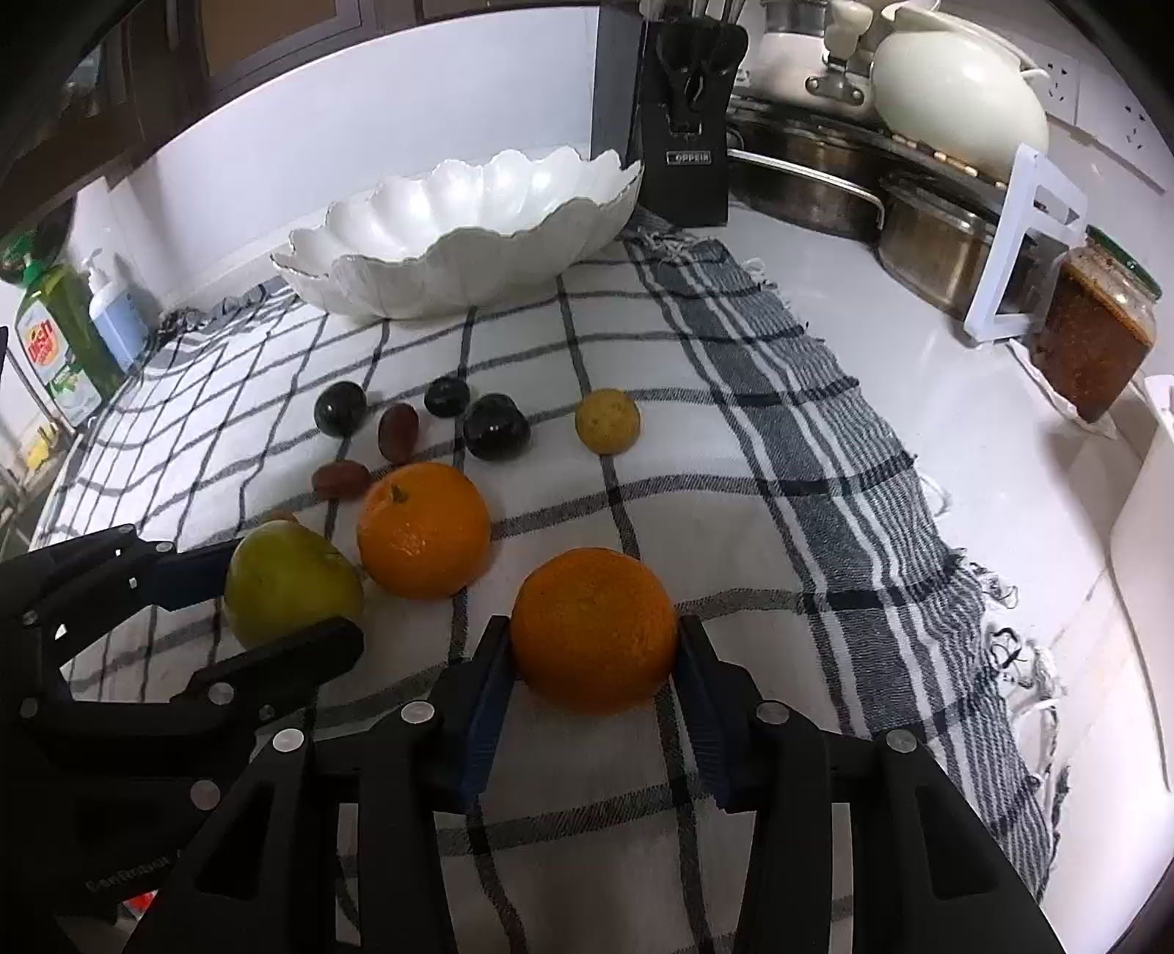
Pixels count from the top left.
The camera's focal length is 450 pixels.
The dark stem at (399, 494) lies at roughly 129 millimetres from the camera.
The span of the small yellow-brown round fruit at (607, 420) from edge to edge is 26 millimetres.
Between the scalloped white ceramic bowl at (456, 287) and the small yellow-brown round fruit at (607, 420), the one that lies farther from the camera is the scalloped white ceramic bowl.
